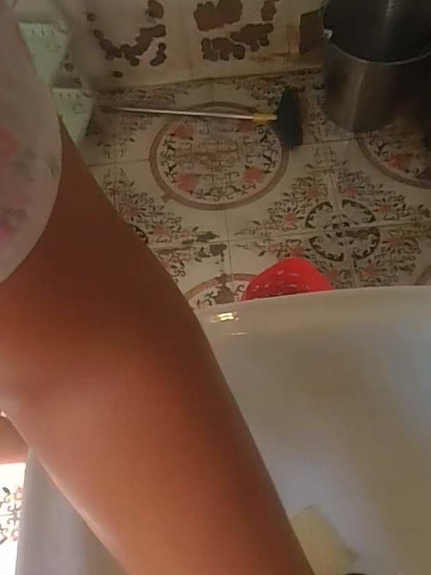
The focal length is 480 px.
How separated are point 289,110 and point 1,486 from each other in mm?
1221

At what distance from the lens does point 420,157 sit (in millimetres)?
1326

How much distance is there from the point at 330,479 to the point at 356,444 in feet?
0.13

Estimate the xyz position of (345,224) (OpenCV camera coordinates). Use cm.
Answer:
(34.0, -16.3, 123.2)

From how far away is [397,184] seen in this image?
1281 millimetres

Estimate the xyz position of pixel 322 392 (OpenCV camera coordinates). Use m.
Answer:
(0.093, 0.090, 0.409)

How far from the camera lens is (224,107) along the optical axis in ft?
4.67

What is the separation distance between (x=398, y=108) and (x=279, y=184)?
1.403 ft

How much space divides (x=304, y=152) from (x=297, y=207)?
19.2cm

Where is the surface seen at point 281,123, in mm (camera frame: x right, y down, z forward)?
(195, -481, 1386)

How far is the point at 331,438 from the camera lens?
0.41 metres

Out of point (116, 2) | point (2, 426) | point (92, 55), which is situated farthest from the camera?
point (92, 55)

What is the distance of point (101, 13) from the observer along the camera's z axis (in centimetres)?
123.4

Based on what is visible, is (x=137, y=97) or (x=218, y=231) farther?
(x=137, y=97)

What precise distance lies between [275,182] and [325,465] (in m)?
1.01

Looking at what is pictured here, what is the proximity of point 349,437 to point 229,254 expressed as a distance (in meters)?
0.84

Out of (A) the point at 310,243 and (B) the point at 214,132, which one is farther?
(B) the point at 214,132

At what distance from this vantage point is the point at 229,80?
145.9 cm

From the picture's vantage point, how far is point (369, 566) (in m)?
0.40

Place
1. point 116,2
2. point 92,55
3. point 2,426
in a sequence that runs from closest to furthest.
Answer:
point 2,426 → point 116,2 → point 92,55

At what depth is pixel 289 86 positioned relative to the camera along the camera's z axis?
4.797ft

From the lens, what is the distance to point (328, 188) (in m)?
1.29

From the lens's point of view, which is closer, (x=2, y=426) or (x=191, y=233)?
(x=2, y=426)
